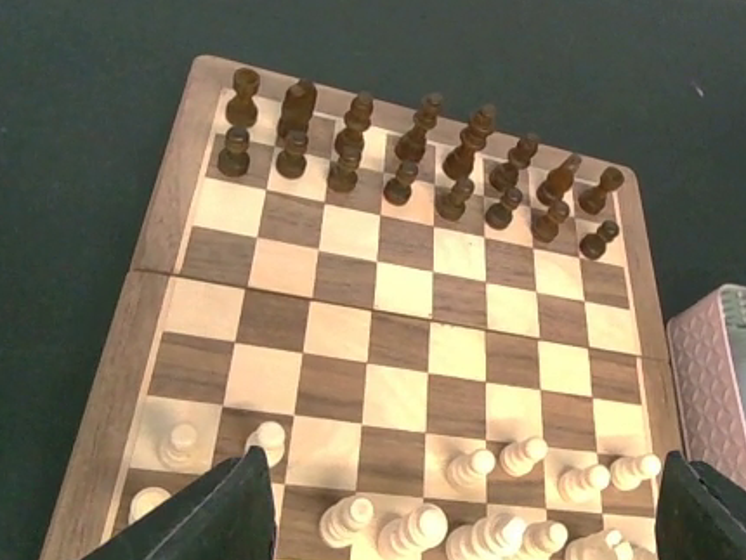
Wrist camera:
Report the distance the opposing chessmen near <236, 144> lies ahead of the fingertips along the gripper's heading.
25.1 centimetres.
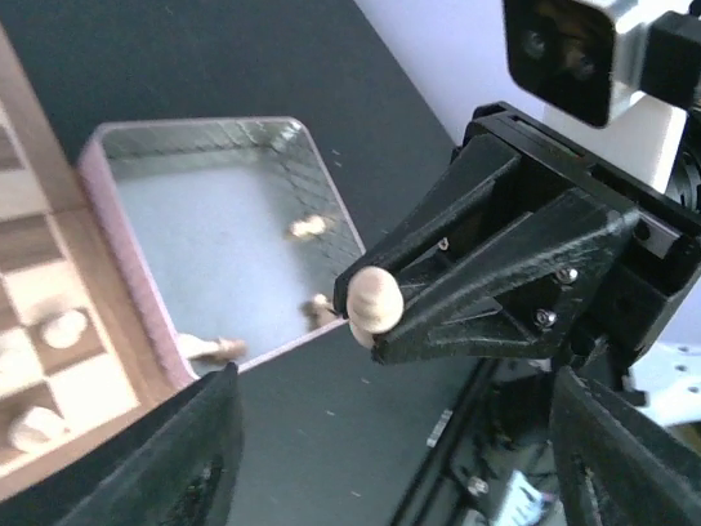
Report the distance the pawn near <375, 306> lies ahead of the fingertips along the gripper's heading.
3.9 centimetres.
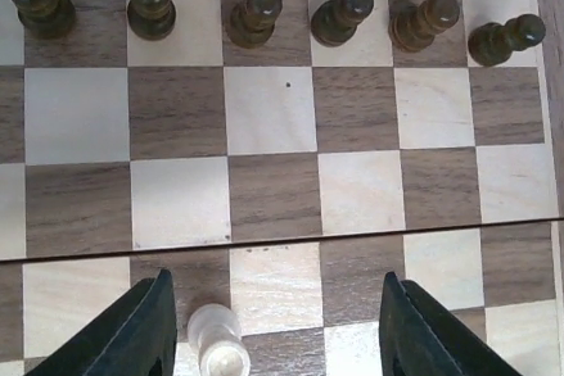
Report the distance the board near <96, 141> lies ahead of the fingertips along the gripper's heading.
6.6 centimetres.
